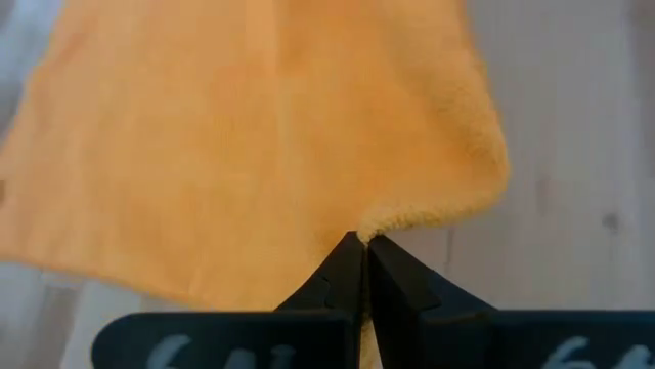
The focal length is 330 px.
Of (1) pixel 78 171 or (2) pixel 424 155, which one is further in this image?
(1) pixel 78 171

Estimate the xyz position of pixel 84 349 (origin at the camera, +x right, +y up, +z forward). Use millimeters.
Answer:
(-150, -98, 200)

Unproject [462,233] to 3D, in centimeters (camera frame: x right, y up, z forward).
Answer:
(7.0, -2.4, 17.6)

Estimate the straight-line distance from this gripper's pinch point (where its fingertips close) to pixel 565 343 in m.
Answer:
0.076

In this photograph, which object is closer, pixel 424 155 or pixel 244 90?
pixel 424 155

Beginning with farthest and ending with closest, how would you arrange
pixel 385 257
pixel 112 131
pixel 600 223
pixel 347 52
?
pixel 112 131, pixel 347 52, pixel 600 223, pixel 385 257

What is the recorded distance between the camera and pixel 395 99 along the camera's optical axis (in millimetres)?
199

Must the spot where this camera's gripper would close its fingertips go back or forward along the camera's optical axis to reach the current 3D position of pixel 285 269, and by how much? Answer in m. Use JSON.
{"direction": "forward", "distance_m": 0.079}

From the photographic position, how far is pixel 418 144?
18.8cm

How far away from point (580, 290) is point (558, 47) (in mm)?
137

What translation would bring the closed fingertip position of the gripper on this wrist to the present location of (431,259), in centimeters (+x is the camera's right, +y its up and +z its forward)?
(4.3, -1.9, 6.5)

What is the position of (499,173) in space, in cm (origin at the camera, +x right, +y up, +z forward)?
(8.6, 0.7, 16.7)

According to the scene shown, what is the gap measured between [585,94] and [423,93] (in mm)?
89

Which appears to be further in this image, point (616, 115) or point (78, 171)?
point (78, 171)

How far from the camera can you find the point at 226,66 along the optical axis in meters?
0.237

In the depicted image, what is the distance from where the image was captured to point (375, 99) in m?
0.203

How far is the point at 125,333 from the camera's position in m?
0.036

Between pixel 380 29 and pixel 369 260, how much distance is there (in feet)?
0.576

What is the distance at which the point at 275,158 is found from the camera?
0.686 feet

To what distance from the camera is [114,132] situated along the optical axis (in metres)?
0.240

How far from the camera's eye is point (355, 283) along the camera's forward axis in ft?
0.228

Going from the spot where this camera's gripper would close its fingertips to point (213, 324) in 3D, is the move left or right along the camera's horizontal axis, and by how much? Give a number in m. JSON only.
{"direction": "left", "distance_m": 0.023}

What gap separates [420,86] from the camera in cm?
19.4

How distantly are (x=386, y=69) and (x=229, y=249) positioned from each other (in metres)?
0.146

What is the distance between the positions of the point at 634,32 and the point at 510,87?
0.242 ft

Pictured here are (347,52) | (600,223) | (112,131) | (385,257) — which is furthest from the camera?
(112,131)

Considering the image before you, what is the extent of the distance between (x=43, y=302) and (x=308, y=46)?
0.797ft
